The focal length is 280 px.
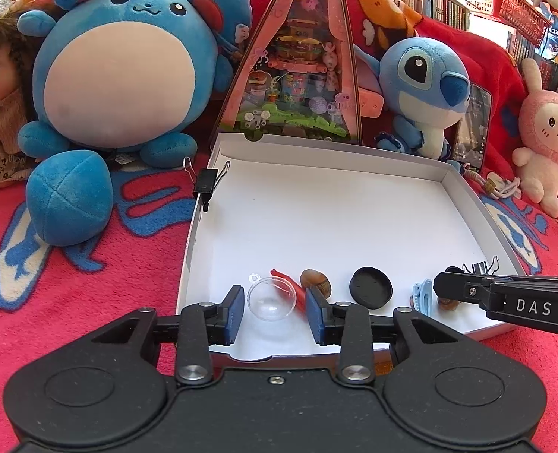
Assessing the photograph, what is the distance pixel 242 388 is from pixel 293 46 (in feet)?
0.971

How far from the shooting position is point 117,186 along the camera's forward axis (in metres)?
0.244

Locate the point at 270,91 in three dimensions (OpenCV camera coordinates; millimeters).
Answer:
(-10, -147, 279)

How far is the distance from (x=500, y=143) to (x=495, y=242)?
33.6 centimetres

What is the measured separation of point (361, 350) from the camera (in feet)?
0.228

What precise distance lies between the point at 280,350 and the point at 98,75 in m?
0.251

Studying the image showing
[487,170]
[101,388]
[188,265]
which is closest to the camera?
[101,388]

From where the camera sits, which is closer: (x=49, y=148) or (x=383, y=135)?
(x=49, y=148)

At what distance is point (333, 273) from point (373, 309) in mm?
41

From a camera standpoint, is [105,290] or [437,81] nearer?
[105,290]

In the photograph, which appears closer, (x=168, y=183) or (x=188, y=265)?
(x=188, y=265)

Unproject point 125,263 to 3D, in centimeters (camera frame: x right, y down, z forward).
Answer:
(-11.3, 2.8, 18.2)

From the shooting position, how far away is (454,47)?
33.2 cm

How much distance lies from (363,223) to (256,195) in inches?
4.09

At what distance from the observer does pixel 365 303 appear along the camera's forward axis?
0.186 m

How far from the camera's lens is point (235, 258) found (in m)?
0.202

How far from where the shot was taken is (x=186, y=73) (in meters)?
0.217

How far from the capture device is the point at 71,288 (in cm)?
15.7

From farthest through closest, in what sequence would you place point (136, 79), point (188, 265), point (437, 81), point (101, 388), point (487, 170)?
point (487, 170) > point (437, 81) > point (136, 79) > point (188, 265) > point (101, 388)

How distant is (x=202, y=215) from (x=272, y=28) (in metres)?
0.189

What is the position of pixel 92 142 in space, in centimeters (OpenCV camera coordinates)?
(-18.1, -8.1, 21.6)

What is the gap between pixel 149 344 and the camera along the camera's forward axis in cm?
7.6

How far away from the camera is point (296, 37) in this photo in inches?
9.42
